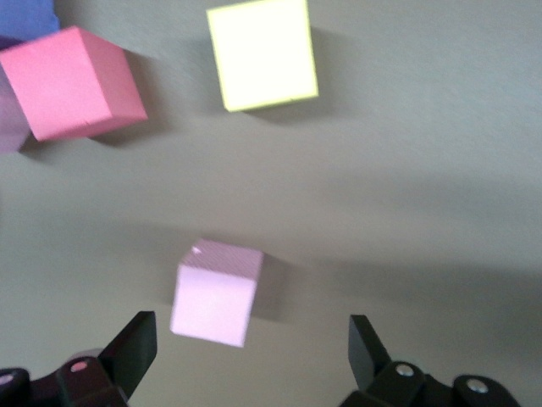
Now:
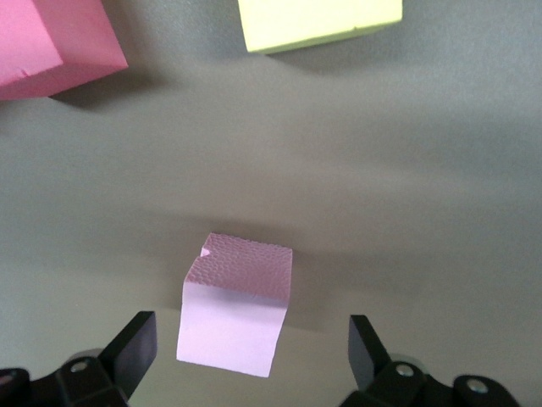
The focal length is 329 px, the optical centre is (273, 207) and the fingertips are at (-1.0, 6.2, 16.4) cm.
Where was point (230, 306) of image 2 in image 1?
[213, 284]
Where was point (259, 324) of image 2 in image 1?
[234, 299]
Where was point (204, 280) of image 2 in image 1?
[194, 265]
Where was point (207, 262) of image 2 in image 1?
[196, 255]
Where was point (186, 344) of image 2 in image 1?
[179, 317]
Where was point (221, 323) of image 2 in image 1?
[206, 299]
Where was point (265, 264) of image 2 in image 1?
[240, 259]
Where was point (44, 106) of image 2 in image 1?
[84, 144]
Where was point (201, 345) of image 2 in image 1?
[191, 318]
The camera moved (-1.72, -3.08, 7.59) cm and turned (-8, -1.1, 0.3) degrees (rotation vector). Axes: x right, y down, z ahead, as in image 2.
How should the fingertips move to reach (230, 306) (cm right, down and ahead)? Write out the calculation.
Match in image 1: (213, 284)
Lens distortion: small
With the camera's turn undone = (213, 284) rotated by (8, 1.1, -0.3) degrees = (221, 237)
Shift in y = 237 − 306 = -69 px
Pixels from centre = 237 − 207 = 30 px
Depth = (focal length × move down − pixels from centre × move ahead) ÷ shift = (329 × (-3.08) − 30 × 7.59) ÷ (-69) = (-1013.32 − 227.7) ÷ (-69) = -1241.02 ÷ (-69) = 18.0 cm
Right of the camera = (x − centre x) × depth ÷ focal length = (230 − 273) × 18.0 ÷ 329 = -2.4 cm
Down from the camera = (y − centre y) × depth ÷ focal length = (306 − 207) × 18.0 ÷ 329 = 5.4 cm
From the fingertips = (right, down, depth) − fingertips = (-2.4, 5.4, 18.0) − (-1.0, 6.2, 16.4) = (-1.4, -0.8, 1.6) cm
Between the fingers? no
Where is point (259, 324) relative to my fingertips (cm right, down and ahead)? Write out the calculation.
Match in image 1: (234, 299)
Lens distortion: small
With the camera's turn undone = (234, 299) rotated by (8, 1.1, -0.3) degrees = (242, 251)
Shift in y = 251 − 324 = -73 px
Pixels from centre = 251 − 207 = 44 px
Depth = (focal length × move down − pixels from centre × move ahead) ÷ shift = (329 × (-3.08) − 44 × 7.59) ÷ (-73) = (-1013.32 − 333.96) ÷ (-73) = -1347.28 ÷ (-73) = 18.5 cm
Right of the camera = (x − centre x) × depth ÷ focal length = (259 − 273) × 18.5 ÷ 329 = -0.8 cm
Down from the camera = (y − centre y) × depth ÷ focal length = (324 − 207) × 18.5 ÷ 329 = 6.6 cm
From the fingertips = (right, down, depth) − fingertips = (-0.8, 6.6, 18.5) − (-1.0, 6.2, 16.4) = (0.2, 0.4, 2.1) cm
Between the fingers? no
